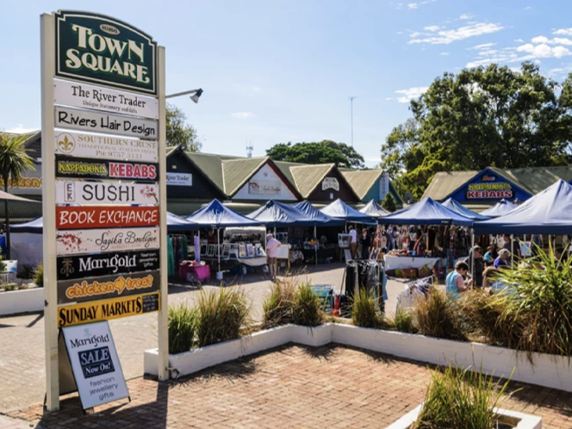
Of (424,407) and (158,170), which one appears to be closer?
(424,407)

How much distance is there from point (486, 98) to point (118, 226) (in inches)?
1509

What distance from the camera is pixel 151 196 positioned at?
7.58 metres

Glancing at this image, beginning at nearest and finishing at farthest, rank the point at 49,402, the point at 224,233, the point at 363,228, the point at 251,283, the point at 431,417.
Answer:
the point at 431,417
the point at 49,402
the point at 251,283
the point at 224,233
the point at 363,228

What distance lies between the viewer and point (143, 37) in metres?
7.51

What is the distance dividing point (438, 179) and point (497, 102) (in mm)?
7296

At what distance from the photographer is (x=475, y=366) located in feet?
24.4

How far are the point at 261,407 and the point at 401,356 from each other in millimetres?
2947

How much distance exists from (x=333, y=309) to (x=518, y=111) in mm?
35901

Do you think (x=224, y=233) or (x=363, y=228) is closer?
(x=224, y=233)

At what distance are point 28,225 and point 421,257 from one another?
14004mm

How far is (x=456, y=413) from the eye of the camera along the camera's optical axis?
15.1 ft

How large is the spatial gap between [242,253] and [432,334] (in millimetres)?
13218

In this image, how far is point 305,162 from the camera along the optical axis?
73.5 metres

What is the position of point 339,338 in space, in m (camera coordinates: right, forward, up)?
(0.92, 9.33, -2.12)

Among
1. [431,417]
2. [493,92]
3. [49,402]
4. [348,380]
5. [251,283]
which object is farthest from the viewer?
[493,92]

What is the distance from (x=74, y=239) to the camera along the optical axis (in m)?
6.73

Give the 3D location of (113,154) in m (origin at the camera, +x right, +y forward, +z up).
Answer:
(-2.27, 7.22, 0.79)

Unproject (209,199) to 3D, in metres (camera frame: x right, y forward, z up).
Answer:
(-4.17, 29.93, 0.82)

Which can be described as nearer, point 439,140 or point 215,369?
point 215,369

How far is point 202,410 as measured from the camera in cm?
627

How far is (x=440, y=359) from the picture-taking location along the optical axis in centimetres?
795

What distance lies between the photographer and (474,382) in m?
4.96
